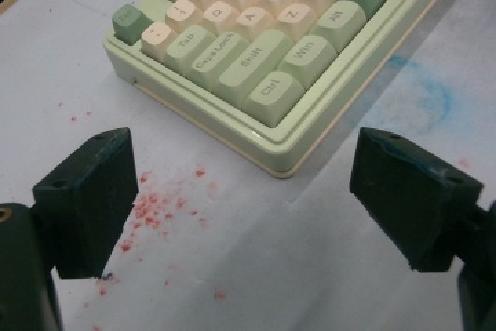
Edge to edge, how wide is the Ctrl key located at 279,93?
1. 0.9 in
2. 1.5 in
1
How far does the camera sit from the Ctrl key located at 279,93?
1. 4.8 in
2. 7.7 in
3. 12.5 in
1
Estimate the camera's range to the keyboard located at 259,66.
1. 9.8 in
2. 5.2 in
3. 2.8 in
2
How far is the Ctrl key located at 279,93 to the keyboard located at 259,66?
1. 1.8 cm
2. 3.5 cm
1
